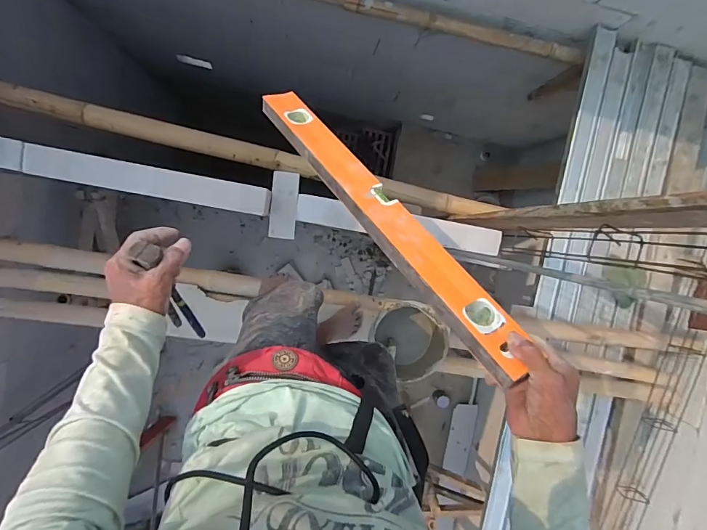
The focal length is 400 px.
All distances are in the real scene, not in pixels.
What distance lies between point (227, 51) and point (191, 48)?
0.185m

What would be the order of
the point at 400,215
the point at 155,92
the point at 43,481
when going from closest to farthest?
the point at 43,481, the point at 400,215, the point at 155,92

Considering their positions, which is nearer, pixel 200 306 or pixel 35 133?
pixel 200 306

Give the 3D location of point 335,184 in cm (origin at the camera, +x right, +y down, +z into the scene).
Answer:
(-2.7, -11.8, 59.0)

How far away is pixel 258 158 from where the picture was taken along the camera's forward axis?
4.551 feet

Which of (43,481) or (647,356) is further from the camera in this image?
(647,356)

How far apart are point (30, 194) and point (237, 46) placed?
4.193ft

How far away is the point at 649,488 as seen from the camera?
1657mm

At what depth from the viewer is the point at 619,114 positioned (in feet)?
4.966

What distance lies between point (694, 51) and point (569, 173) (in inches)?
25.11

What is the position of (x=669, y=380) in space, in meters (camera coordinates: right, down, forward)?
(1.246, 0.454, 1.593)

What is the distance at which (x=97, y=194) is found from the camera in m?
2.117

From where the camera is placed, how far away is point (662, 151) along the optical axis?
5.158ft

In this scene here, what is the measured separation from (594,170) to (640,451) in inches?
45.13

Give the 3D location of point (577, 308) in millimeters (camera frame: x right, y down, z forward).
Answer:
(879, 170, 1588)

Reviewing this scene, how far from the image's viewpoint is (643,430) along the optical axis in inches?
64.28

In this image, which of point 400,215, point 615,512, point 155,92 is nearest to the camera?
point 400,215

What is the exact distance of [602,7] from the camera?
134.1 cm

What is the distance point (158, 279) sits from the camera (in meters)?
0.432

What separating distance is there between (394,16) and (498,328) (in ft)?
4.658

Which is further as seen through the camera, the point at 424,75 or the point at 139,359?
the point at 424,75

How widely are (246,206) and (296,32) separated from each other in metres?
1.572

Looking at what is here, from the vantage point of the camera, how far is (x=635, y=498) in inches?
64.09
